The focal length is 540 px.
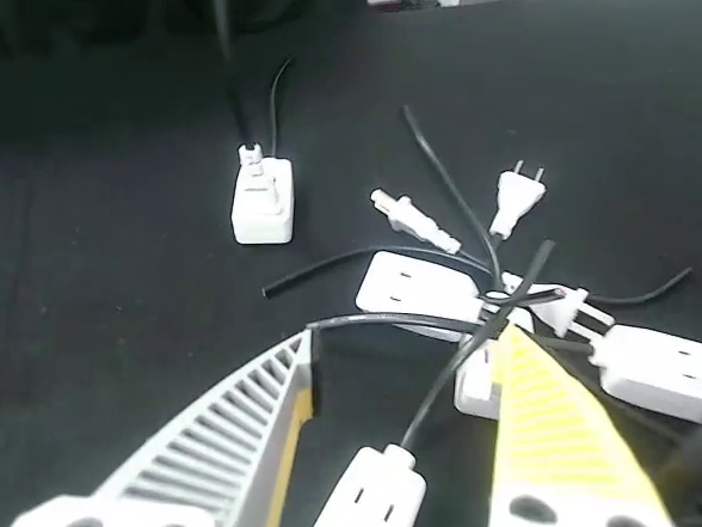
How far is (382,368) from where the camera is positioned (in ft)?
0.813

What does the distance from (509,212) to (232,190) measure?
157 millimetres

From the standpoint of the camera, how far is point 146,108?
0.355 m

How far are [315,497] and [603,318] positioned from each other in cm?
15.5

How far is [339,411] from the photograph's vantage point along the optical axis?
0.235 metres

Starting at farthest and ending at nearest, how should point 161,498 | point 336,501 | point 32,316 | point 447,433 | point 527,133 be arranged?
point 527,133, point 32,316, point 447,433, point 336,501, point 161,498

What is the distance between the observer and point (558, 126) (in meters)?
0.358

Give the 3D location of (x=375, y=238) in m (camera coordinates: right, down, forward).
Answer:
(0.013, -0.014, 0.294)

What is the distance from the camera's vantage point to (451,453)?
0.749 feet

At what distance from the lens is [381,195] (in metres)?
0.290

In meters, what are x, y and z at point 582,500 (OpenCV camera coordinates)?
(0.031, 0.032, 0.074)

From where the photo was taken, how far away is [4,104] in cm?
35.2

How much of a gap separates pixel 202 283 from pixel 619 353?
19.4 cm

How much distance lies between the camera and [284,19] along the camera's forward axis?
427mm

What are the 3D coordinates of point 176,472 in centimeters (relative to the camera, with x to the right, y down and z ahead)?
(-2.7, 3.2, 8.4)

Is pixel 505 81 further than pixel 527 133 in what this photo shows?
Yes

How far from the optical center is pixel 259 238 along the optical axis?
28.4 centimetres

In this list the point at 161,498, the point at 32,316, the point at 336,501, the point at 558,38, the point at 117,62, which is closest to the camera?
the point at 161,498

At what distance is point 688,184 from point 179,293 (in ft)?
0.993

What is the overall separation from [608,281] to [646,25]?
276 mm

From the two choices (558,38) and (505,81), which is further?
(558,38)

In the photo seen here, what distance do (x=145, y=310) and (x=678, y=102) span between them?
1.224ft

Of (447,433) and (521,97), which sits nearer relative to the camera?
(447,433)
